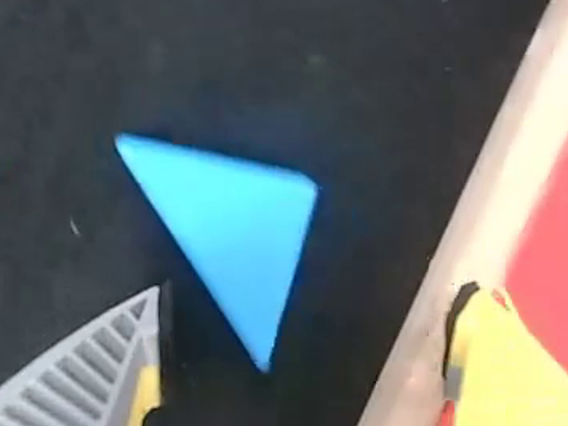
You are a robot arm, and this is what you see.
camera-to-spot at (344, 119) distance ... 133 millimetres
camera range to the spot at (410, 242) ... 142 millimetres
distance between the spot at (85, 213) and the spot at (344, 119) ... 49 millimetres
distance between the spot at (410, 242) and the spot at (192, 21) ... 58 millimetres
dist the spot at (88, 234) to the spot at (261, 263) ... 31 millimetres
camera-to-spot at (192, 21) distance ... 122 millimetres
